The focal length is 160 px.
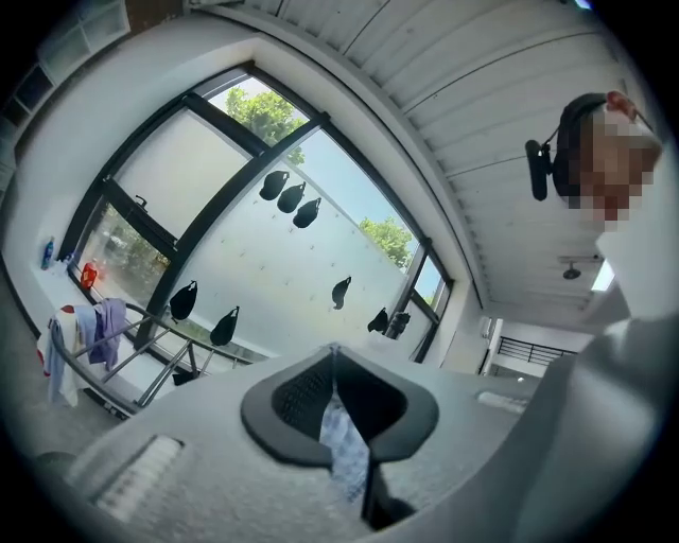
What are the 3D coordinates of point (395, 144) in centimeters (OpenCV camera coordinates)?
(49.3, -102.6, 107.9)

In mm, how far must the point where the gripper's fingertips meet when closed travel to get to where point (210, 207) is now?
1038

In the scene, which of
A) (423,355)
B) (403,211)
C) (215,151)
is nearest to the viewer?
(215,151)

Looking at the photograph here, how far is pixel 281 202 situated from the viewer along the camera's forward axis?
101.4 cm

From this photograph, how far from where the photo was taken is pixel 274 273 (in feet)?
3.388

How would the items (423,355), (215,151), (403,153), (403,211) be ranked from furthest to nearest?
(423,355)
(403,211)
(403,153)
(215,151)

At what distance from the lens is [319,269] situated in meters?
1.189

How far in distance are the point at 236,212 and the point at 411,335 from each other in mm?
2083

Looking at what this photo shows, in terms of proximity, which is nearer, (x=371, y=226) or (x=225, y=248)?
(x=225, y=248)

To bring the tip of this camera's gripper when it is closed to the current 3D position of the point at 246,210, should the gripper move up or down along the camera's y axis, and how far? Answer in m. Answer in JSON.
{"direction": "up", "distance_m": 0.433}

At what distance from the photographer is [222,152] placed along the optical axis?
0.781 meters

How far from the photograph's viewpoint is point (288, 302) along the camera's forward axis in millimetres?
1084

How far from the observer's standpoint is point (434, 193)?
4.380 feet

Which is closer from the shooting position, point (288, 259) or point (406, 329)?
point (288, 259)

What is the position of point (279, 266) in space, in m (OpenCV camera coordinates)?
(-0.374, -0.017, 1.049)

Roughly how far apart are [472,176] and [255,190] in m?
1.862

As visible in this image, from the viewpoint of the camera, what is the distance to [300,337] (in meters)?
1.137

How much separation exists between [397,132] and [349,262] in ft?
3.826

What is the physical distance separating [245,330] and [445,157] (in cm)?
216.7

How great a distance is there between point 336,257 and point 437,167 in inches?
50.25

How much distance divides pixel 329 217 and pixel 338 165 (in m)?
0.493

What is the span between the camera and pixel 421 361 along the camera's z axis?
183.0 centimetres

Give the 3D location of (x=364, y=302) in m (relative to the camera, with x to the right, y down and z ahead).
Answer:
(0.262, 0.301, 1.406)

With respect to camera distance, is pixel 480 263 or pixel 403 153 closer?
pixel 403 153

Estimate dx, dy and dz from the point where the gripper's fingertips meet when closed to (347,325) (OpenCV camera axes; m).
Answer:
(0.098, 0.426, 1.221)

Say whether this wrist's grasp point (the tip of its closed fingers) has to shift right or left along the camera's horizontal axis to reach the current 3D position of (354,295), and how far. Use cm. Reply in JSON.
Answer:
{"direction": "right", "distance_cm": 16.1}

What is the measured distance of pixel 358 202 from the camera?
1.339 metres
